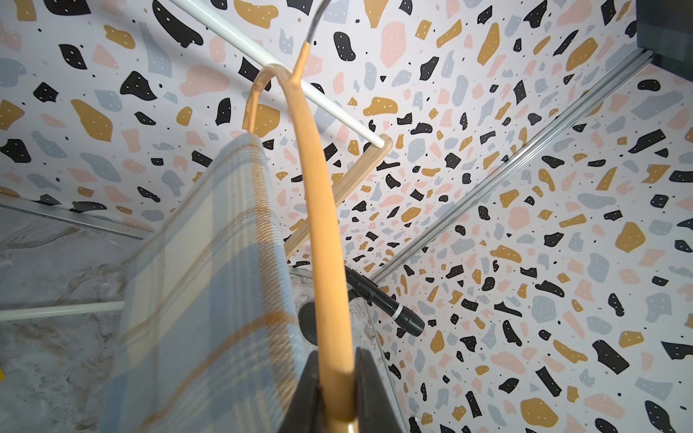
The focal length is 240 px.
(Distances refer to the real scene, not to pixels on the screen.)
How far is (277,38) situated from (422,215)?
0.588 meters

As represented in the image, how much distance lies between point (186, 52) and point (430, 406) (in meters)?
0.927

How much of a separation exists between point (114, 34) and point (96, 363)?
419 mm

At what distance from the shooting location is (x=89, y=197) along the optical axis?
0.447 m

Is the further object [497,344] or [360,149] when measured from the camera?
[497,344]

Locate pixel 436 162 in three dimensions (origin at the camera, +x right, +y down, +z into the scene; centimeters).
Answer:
(24.6, -15.4, 63.7)

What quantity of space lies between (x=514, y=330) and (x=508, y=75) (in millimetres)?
564

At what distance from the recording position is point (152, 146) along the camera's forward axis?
1.386 feet

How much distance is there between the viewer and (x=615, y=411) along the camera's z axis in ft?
1.535

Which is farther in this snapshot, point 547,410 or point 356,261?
point 356,261

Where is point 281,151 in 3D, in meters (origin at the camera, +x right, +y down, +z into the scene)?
(-0.125, -0.142, 0.499)

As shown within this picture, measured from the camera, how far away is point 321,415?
68 millimetres

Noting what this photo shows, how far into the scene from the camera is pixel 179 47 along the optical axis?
34.5 centimetres

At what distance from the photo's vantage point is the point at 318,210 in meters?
0.085

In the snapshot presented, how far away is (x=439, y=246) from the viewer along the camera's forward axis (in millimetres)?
804

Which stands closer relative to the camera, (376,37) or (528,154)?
(376,37)

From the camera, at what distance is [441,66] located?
18.57 inches

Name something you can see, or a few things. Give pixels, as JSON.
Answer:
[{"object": "scarf", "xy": [209, 262]}, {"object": "hanger", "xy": [319, 188]}]
